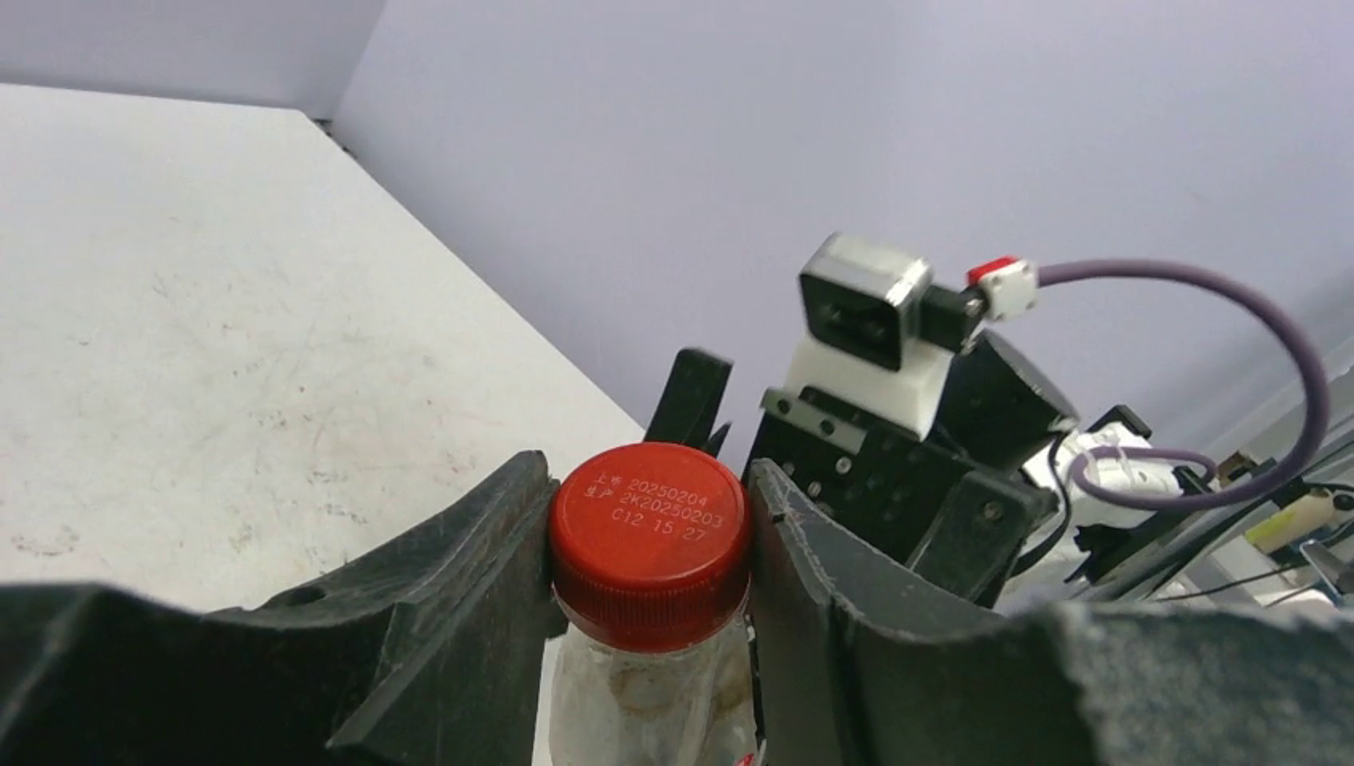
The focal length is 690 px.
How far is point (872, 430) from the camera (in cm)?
25.4
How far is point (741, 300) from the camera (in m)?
0.780
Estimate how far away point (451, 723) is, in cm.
8.0
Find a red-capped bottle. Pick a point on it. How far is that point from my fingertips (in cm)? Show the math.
Where the fingertips would meet: at (649, 470), depth ~ 14.9 cm
Red-capped bottle: at (650, 519), depth ~ 12.8 cm
Forward = object depth - fingertip depth = 12.8 - 14.9 = -2.1 cm
Right of the fingertips ~ 0.1 cm
Down from the fingertips ~ 0.7 cm
Distance = sqrt(forward**2 + right**2 + down**2) = sqrt((-2.1)**2 + 0.1**2 + 0.7**2) = 2.2 cm
